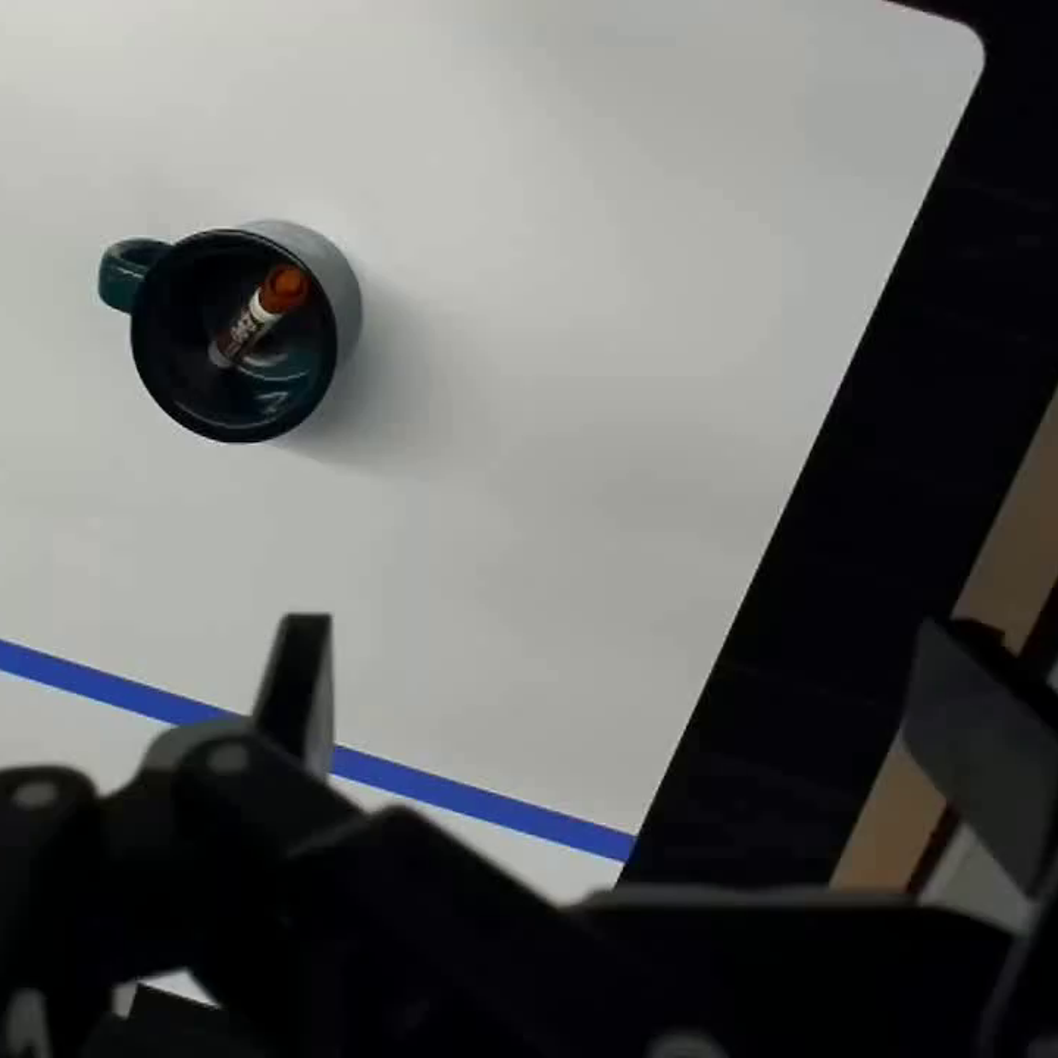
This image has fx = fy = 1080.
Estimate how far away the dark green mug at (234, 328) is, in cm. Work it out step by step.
True size ≈ 10.7 cm
Endpoints: (221, 230), (250, 441)
Size in pixels = sqrt((250 - 221)^2 + (441 - 230)^2) = 213 px
Distance = focal length * true size / size in pixels = 1080 * 10.7 / 213 = 54.3 cm
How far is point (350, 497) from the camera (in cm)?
64.8
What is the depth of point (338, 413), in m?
0.628
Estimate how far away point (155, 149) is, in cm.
58.3
